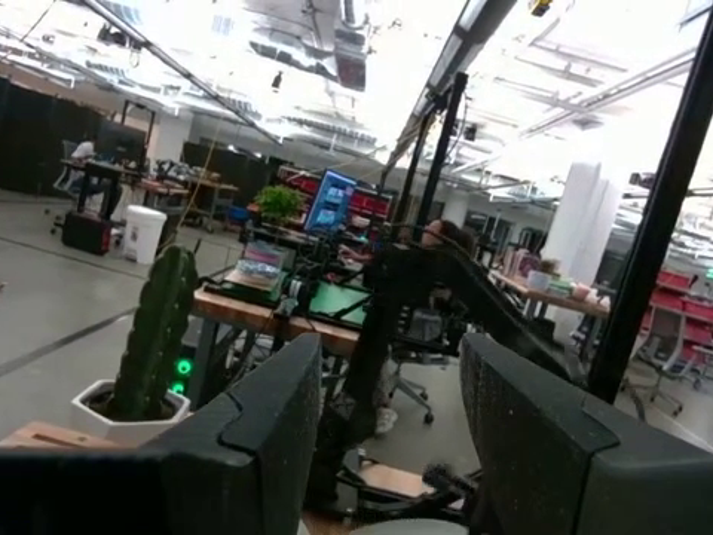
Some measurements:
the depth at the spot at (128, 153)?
569.2 cm.
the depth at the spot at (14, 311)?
332.4 cm.
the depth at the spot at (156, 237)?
532.2 cm.
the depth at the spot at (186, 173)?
565.1 cm.
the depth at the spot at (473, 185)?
547.9 cm.
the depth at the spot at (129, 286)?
454.7 cm.
